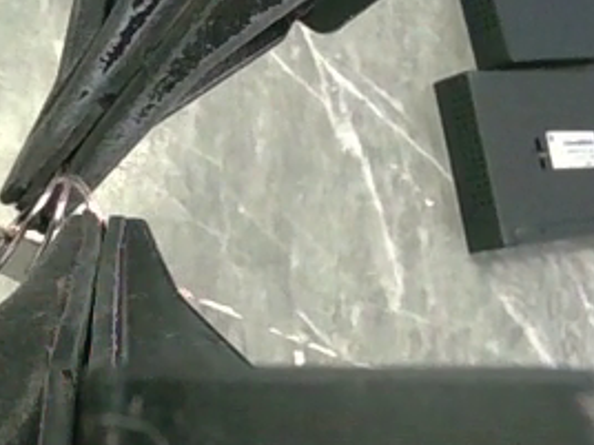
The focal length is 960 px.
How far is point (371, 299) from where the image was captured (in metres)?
0.511

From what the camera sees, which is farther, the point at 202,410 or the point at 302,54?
the point at 302,54

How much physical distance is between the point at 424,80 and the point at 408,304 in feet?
0.428

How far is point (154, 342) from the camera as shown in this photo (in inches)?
3.62

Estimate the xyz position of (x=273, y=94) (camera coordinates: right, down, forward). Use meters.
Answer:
(-0.013, -0.066, 0.492)

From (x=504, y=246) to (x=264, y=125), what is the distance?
0.502 ft

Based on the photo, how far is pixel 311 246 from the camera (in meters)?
0.491

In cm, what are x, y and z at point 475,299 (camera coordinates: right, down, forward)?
(9.5, 4.1, 55.9)

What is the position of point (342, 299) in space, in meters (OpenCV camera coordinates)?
(0.021, 0.038, 0.498)

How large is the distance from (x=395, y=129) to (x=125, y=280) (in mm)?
441

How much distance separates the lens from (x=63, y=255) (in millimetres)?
123

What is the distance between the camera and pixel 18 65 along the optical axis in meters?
0.405

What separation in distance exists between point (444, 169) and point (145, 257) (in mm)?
451

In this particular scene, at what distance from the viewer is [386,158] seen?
535mm

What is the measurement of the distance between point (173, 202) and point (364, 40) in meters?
0.163

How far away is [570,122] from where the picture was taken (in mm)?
602

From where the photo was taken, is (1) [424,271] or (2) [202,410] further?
(1) [424,271]

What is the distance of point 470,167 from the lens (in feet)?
1.824

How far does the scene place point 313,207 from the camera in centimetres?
49.7

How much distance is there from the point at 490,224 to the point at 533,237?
0.028m
